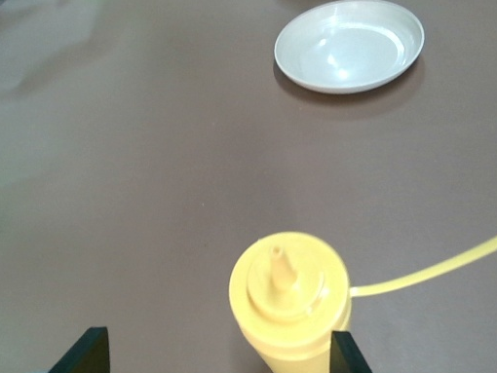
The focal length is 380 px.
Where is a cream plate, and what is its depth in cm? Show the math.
Position in the image: (350, 46)
Endpoints: (274, 57), (424, 35)
Size in pixels = √((424 − 274)² + (57 − 35)²) = 152 px
Physical size ≈ 20.1 cm
Distance = focal length × physical size ÷ size in pixels = 380 × 20.1 ÷ 152 = 50.3 cm
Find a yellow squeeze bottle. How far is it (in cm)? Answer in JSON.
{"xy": [290, 307], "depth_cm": 17.2}
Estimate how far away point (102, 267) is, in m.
0.419
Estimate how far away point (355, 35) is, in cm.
54.7
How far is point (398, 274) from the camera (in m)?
0.344
